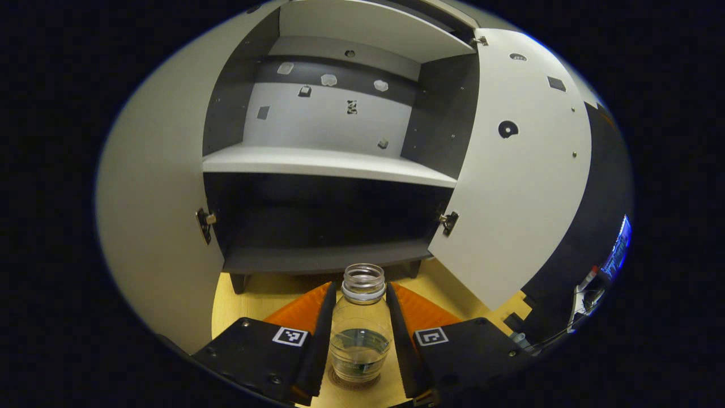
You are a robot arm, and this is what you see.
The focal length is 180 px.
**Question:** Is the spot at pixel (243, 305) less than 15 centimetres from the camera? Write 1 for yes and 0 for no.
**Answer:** 0

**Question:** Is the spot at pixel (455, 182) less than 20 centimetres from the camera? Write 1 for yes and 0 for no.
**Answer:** 0

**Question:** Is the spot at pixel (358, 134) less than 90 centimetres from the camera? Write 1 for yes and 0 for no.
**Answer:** 1

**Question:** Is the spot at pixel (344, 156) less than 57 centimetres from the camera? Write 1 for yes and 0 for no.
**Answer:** 1

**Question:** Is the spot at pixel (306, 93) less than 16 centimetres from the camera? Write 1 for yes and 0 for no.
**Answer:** 0

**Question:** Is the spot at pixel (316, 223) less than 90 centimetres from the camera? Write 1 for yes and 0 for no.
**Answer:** 1

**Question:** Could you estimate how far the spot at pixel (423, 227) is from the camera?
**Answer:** Around 42 centimetres.

